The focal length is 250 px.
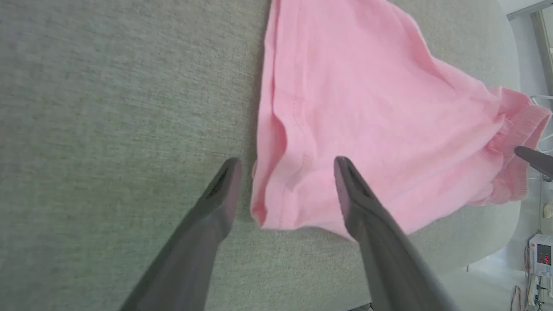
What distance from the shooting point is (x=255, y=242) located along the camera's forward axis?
0.143m

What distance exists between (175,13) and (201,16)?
0.45 inches

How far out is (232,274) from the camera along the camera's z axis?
136mm

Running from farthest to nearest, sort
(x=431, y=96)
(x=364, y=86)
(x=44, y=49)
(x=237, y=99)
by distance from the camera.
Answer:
(x=431, y=96) > (x=364, y=86) > (x=237, y=99) > (x=44, y=49)

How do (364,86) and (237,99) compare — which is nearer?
(237,99)

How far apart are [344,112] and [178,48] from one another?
0.105 metres

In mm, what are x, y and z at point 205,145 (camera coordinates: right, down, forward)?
(-34, -5, 119)

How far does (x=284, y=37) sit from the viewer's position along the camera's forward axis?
0.133 meters

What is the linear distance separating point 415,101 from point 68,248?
0.245 meters

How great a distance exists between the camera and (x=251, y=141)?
0.132 meters

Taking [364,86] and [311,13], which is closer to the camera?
[311,13]

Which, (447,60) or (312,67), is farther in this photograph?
(447,60)

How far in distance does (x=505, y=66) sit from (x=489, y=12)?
92 mm

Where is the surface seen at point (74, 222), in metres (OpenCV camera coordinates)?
(-0.081, 0.027, 0.097)

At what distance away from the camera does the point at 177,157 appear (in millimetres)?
113

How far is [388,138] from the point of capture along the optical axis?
0.187 m

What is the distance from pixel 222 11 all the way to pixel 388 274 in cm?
12.6

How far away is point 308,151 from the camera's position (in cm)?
13.7

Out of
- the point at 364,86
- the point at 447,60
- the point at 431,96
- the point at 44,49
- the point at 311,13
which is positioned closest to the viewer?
the point at 44,49

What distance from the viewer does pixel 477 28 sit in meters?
0.305

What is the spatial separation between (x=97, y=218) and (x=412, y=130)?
0.716 ft

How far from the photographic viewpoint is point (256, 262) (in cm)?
14.4

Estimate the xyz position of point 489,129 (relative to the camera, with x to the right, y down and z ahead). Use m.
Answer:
(0.223, -0.027, 0.248)
